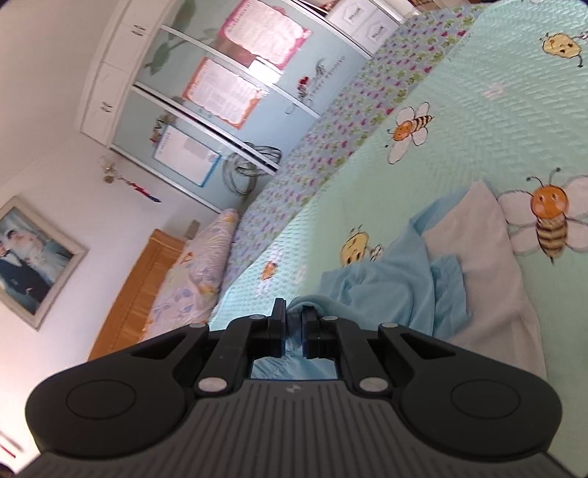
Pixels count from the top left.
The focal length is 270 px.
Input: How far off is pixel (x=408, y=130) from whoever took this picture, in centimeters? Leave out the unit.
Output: 53.1
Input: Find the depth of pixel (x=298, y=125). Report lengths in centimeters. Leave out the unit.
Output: 224.1
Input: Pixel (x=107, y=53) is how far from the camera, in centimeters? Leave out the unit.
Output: 165.6
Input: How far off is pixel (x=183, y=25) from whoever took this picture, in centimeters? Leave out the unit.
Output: 162.4
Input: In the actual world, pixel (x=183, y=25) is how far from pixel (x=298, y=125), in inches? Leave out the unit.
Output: 55.2
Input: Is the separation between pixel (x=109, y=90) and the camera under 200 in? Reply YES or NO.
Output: YES.
